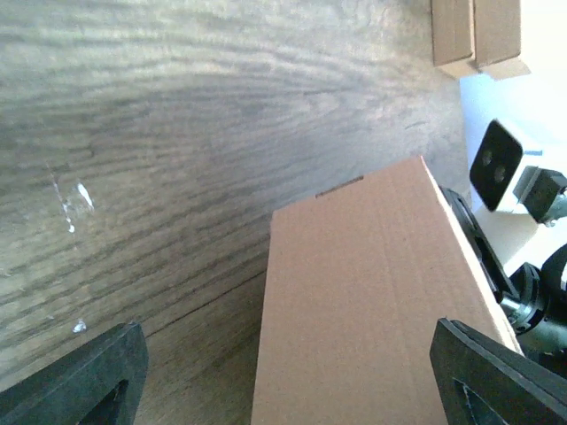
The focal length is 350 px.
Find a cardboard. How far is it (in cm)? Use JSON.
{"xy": [452, 19], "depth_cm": 47.6}
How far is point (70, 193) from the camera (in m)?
0.164
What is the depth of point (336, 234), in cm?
17.6
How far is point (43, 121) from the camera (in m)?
0.156
